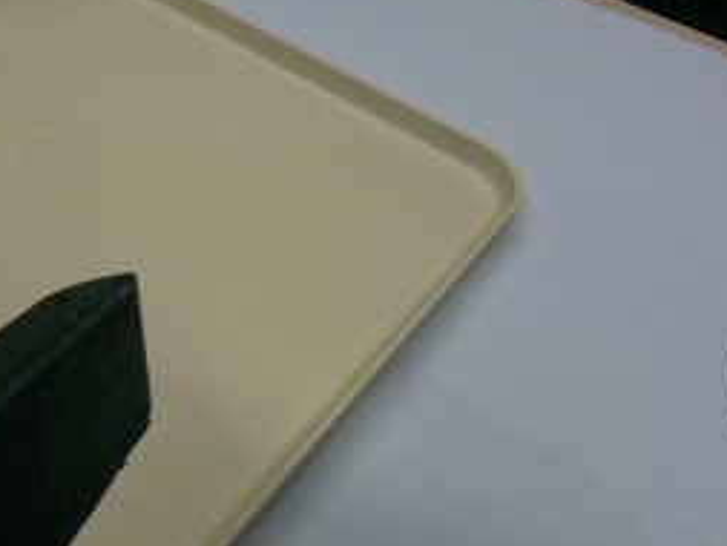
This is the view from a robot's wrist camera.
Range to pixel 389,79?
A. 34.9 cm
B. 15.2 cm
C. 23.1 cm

A

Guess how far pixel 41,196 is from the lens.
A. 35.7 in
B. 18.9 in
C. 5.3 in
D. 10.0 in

D

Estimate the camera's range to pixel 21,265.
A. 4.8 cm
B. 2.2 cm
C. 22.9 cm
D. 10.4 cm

C

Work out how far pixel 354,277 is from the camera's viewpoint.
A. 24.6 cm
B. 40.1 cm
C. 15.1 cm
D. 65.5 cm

A

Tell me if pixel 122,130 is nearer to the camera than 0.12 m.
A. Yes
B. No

B

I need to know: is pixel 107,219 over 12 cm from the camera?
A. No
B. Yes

B

